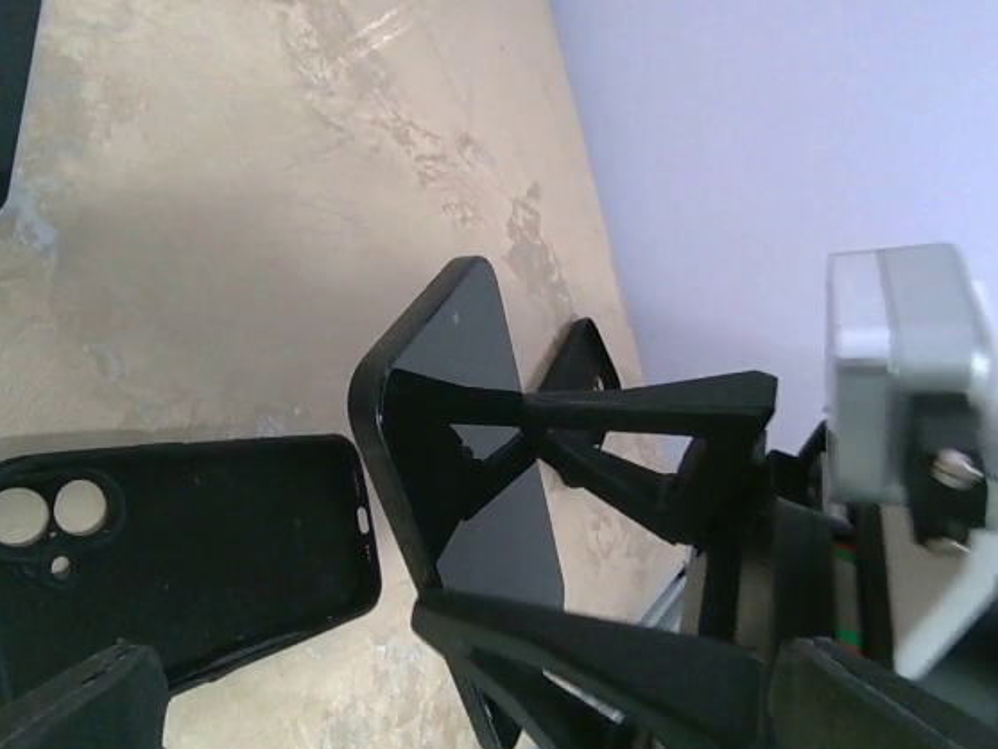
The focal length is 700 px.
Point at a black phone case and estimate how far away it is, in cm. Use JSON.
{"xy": [230, 554], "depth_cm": 24.5}
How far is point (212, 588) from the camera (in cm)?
23.6
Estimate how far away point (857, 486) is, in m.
0.129
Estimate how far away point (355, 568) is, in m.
0.296
